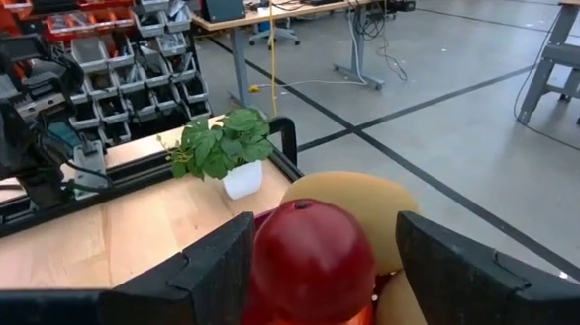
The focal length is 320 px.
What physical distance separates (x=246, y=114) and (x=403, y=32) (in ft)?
14.903

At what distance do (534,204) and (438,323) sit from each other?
1994 millimetres

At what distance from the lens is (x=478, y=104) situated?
258.0 cm

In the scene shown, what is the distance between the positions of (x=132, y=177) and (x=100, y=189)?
0.178 ft

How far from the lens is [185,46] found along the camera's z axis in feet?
6.671

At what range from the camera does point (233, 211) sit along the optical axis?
0.510 m

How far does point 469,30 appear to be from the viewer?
4.280 meters

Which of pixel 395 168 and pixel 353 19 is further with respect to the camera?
pixel 353 19

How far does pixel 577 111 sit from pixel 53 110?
10.468 feet

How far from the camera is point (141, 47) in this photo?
1970 mm

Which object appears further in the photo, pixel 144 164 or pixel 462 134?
pixel 462 134

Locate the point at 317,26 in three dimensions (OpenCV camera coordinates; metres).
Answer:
(0.414, -2.078, 4.913)

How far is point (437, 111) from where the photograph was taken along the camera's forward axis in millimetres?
2517

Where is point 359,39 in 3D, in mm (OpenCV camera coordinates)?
(615, -1090, 2837)

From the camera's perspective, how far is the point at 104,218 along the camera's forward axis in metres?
0.514

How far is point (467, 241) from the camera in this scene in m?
0.079

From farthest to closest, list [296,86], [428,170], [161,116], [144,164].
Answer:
[296,86] > [161,116] > [428,170] > [144,164]

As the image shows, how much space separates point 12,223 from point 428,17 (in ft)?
18.685

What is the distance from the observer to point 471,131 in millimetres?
2246

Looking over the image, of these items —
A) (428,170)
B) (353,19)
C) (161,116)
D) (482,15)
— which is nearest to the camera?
(428,170)

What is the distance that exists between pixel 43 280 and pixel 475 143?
2.338 meters

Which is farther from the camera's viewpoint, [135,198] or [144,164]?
[144,164]

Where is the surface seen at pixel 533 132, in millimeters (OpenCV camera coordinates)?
(1688, -205, 2183)
